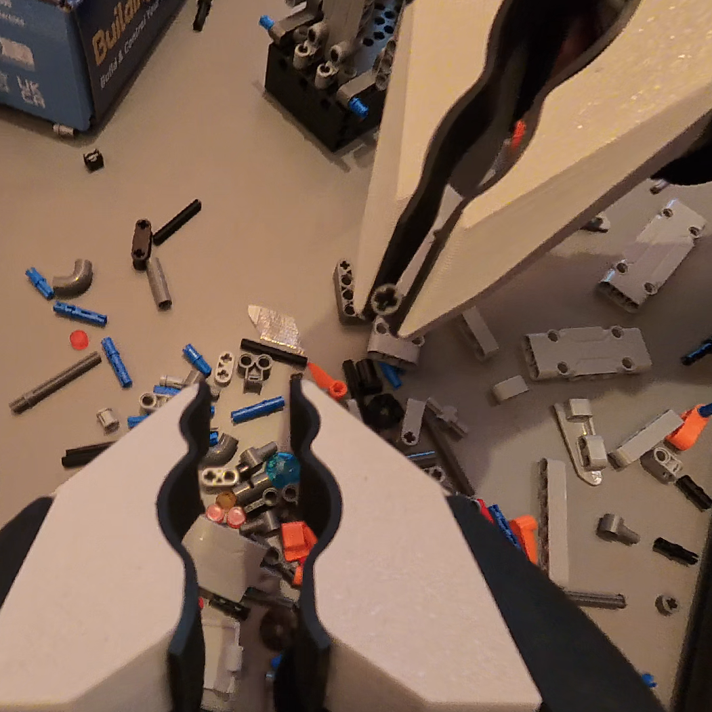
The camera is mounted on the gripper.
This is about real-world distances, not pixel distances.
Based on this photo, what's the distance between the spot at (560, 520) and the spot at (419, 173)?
17.3 cm
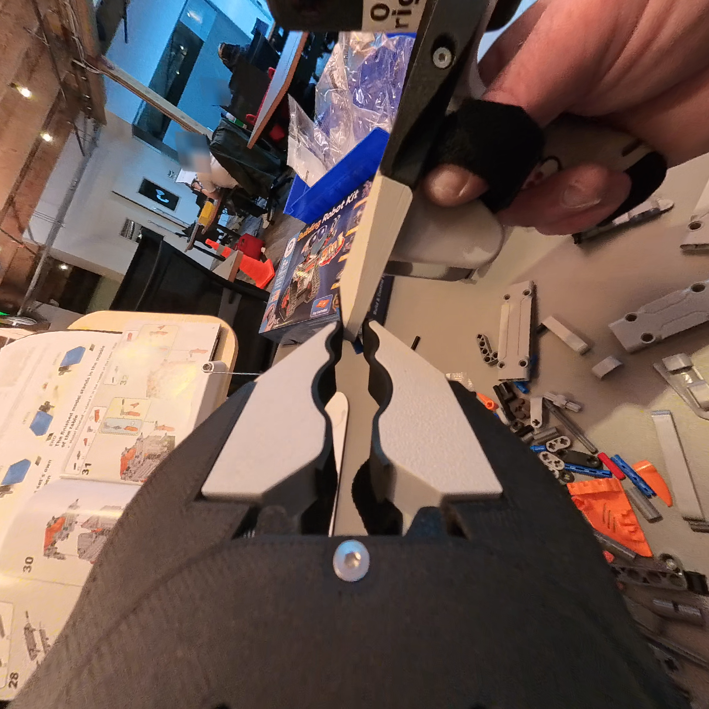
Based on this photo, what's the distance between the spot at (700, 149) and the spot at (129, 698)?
21.6 cm
